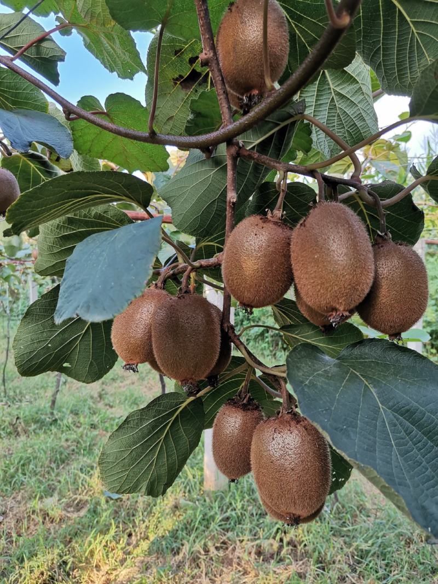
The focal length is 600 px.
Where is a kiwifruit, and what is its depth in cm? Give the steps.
Location: (332, 260)
Edge pixels: (327, 202), (338, 322)
Span in the image = √((338 - 327)² + (322 - 202)²) = 121 px
Physical span ≈ 7.0 cm
Distance = focal length · physical span / span in the image = 600 · 7.0 / 121 = 34.7 cm
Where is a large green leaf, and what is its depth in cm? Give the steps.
Location: (75, 197)
Edge pixels: (7, 212), (148, 183)
Span in the image = √((148 - 7)² + (212 - 183)²) = 144 px
Physical span ≈ 9.4 cm
Distance = focal length · physical span / span in the image = 600 · 9.4 / 144 = 39.2 cm
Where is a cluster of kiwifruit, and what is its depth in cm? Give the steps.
Location: (327, 270)
Edge pixels: (225, 247), (427, 293)
Span in the image = √((427 - 225)² + (293 - 247)²) = 207 px
Physical span ≈ 12.4 cm
Distance = focal length · physical span / span in the image = 600 · 12.4 / 207 = 35.9 cm
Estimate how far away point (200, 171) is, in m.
0.455
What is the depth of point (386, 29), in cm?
45.4
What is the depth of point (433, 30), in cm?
44.3
